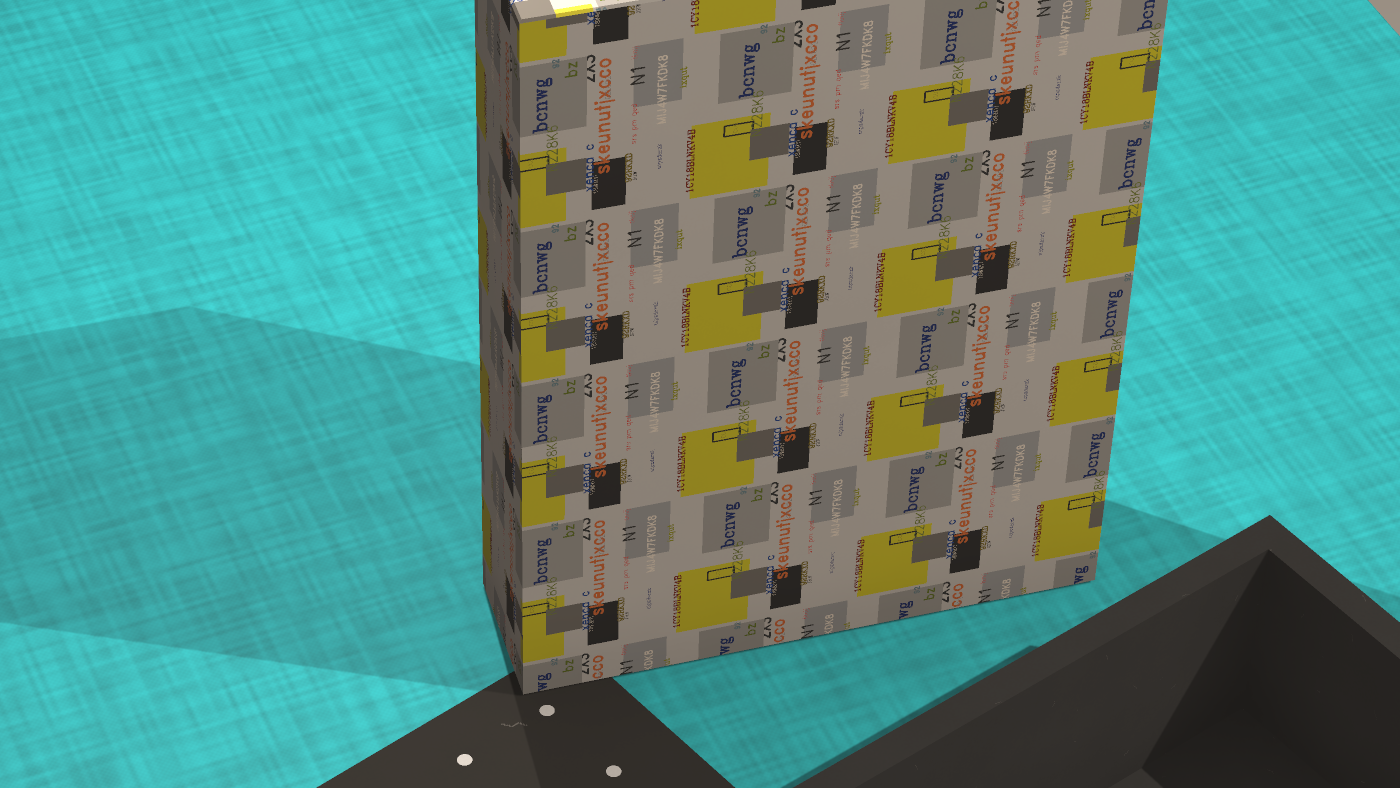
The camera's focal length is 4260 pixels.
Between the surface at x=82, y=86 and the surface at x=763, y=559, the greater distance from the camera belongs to the surface at x=82, y=86.
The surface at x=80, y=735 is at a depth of 1.34 m.
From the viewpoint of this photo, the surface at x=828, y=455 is 1.33 m away.
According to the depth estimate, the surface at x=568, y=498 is 1.31 m from the camera.
